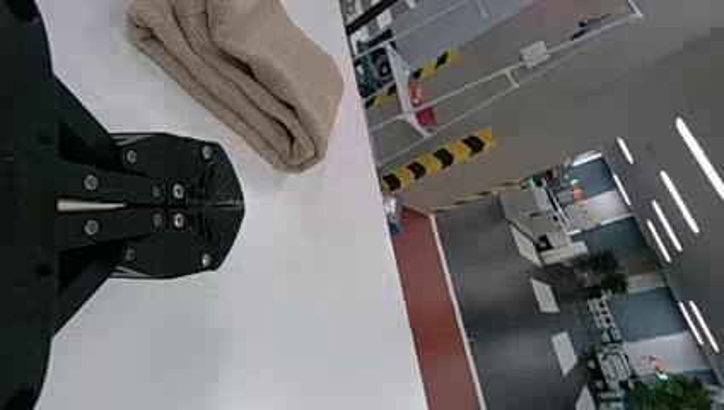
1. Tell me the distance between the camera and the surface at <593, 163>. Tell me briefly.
Roughly 1128 centimeters.
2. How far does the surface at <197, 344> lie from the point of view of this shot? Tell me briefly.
It's about 25 centimeters away.
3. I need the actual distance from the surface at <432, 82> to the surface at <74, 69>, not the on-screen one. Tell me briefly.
Estimated: 235 centimeters.
